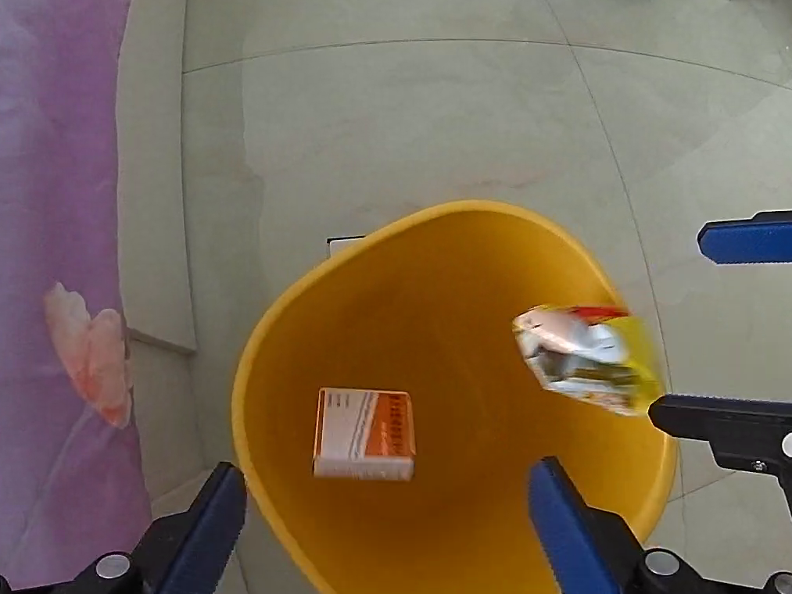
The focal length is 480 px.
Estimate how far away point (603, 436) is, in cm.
29.1
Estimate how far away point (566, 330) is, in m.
0.19
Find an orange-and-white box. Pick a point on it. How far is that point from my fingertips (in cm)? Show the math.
Where the fingertips would meet: pixel (386, 468), depth ≈ 13.1 cm
Orange-and-white box: pixel (366, 434), depth ≈ 23.6 cm
Ahead = object depth − fingertip depth = 23.6 − 13.1 = 10.5 cm
Right of the fingertips ≈ -1.0 cm
Down from the fingertips ≈ 1.1 cm
Distance = √(ahead² + right² + down²) = √(10.5² + (-1.0)² + 1.1²) = 10.6 cm
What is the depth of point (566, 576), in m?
0.09
